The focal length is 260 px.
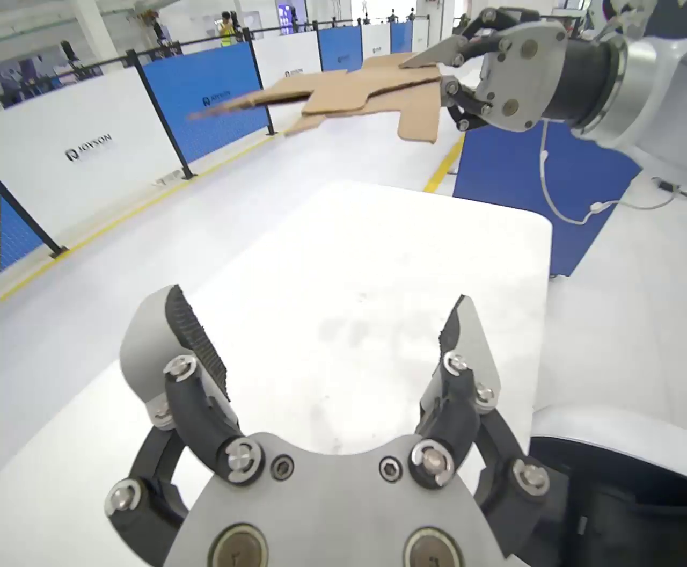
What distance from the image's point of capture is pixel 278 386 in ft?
1.21

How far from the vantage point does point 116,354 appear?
1327 millimetres

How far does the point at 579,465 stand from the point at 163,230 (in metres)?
2.71

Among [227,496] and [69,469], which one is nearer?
[227,496]

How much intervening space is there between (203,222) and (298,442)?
89.81 inches

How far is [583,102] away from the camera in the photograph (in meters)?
0.17

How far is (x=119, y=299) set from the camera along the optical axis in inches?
63.23

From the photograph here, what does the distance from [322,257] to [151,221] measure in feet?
8.01

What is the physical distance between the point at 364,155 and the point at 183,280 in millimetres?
2217

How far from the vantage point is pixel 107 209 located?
230.1 centimetres

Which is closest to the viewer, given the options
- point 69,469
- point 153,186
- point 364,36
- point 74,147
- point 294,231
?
point 69,469

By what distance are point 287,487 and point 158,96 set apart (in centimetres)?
337.3

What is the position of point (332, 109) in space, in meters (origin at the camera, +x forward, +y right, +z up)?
(0.175, -0.002, 0.126)

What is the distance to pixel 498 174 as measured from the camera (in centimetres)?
104.6

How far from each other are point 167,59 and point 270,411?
3363mm

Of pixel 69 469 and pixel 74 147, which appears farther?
pixel 74 147

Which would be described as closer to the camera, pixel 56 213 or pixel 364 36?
pixel 56 213

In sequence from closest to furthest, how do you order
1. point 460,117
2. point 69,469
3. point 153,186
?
point 460,117 → point 69,469 → point 153,186

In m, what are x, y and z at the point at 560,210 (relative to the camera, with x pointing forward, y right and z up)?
(0.995, 0.919, 0.324)

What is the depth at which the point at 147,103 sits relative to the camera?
224.9cm

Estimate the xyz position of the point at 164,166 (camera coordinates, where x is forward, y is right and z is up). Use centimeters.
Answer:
(258.8, -177.6, 128.9)

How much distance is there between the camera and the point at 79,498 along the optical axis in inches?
11.29

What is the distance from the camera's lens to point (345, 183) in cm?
77.2
